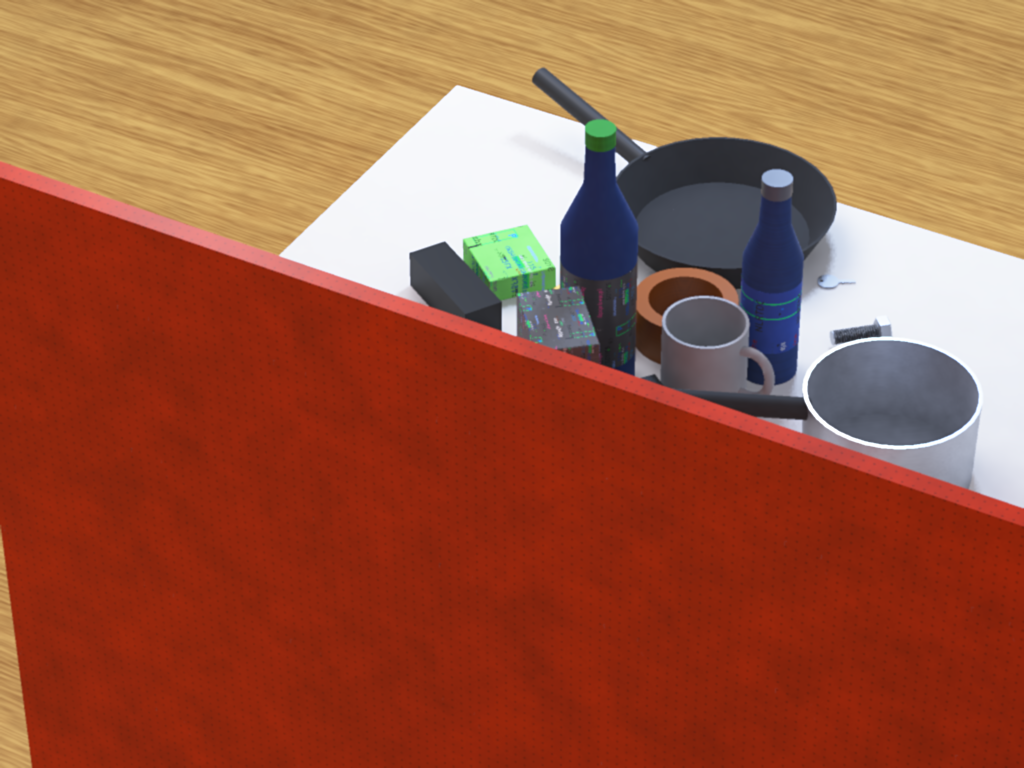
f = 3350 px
How far into the scene is the mug at (x=709, y=347), counting from the camera (meters)?
=> 3.2
Looking at this photo, is the bottle at (x=773, y=282) or the spot at pixel (x=664, y=129) farther from where the picture was taken?
=> spot at pixel (x=664, y=129)
Which is the more distant of the spot at pixel (x=921, y=739) and the pot at (x=883, y=405)?
=> pot at (x=883, y=405)
Tell me how far it is between the bolt at (x=863, y=332) and the mug at (x=709, y=347). In meters, please.
=> 0.2
Camera-to-bolt at (x=863, y=332) range (meters)?
=> 3.4
